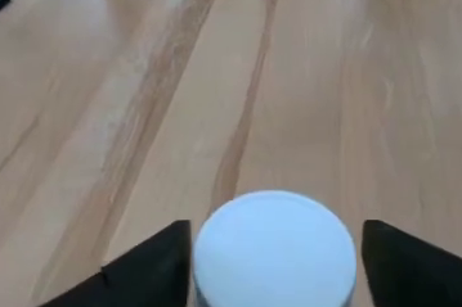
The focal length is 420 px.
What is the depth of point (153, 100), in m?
0.236
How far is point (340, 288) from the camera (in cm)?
8.2
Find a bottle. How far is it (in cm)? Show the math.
Location: (274, 252)
Opposite edges: (196, 292), (351, 292)
Size in pixels = 351 - 196 = 155 px
Real size ≈ 3.1 cm
Distance from the camera = focal length × real size / size in pixels = 420 × 3.1 / 155 = 8.4 cm
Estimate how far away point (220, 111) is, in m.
0.227
